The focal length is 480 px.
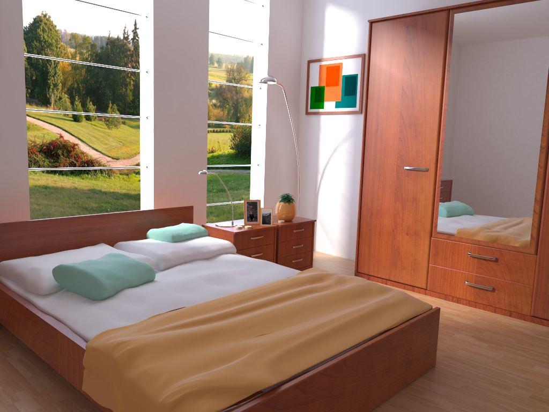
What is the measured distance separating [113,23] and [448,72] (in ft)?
12.5

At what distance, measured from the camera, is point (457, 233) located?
3234 mm

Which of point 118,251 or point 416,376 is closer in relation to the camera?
point 416,376

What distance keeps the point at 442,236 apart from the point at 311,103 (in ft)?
6.36

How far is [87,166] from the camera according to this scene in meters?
5.33

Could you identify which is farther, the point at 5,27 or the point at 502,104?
the point at 502,104

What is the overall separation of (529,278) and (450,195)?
717mm

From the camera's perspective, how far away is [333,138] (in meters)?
4.46

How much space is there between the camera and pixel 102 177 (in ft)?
17.9

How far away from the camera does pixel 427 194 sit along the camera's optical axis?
337cm

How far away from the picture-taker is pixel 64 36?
16.4 ft

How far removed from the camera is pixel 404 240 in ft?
11.5

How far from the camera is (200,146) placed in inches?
153

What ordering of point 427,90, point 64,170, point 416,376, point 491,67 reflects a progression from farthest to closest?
point 64,170, point 427,90, point 491,67, point 416,376

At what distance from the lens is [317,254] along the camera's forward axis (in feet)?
15.1

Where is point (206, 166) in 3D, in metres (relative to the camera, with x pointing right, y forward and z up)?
(-0.57, 3.96, 0.33)

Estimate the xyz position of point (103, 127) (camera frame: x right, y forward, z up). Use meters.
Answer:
(-1.94, 5.39, 0.89)

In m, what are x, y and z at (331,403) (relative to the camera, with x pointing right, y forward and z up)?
(0.20, 1.70, -0.70)

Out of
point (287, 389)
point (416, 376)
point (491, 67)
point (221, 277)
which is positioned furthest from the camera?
point (491, 67)

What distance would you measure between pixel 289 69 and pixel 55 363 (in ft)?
11.2

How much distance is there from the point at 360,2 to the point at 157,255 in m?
2.86

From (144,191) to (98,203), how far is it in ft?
6.64

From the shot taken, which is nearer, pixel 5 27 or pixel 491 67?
pixel 5 27
